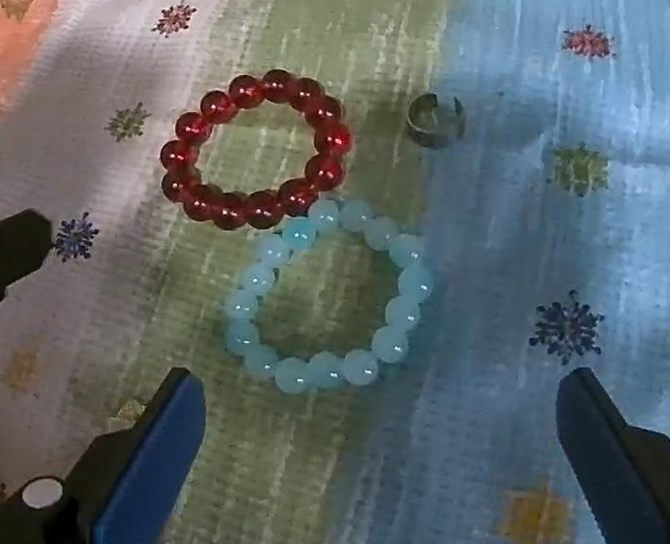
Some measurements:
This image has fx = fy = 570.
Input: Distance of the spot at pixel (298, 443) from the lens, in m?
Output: 0.174 m
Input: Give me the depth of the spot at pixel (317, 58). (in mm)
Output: 225 mm
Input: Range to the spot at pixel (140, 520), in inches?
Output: 3.3 in
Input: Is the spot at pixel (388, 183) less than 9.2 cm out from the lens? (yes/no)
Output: no
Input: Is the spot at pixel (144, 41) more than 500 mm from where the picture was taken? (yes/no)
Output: no
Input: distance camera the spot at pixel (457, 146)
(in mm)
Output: 197 mm
